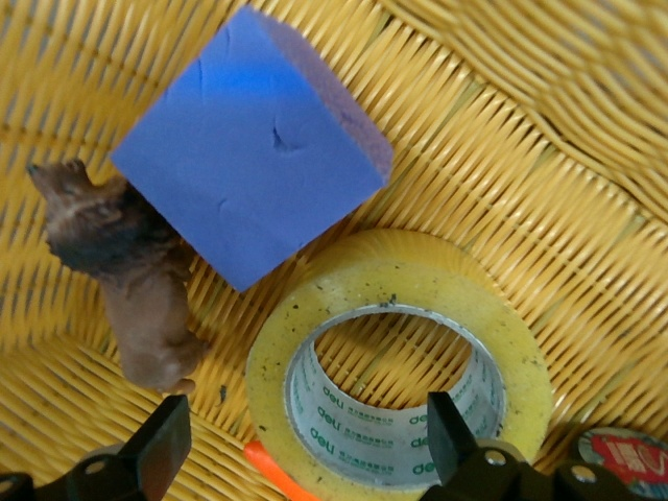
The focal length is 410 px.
pointing at the tape at (397, 360): required horizontal and vertical move
Give it in centimetres. Answer in JSON. Count left and up as positive. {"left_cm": -4.1, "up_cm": 0.3}
If I'm looking through this camera, how far away is the tape at (397, 360), in centimetres? Answer in JSON. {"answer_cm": 19.6}
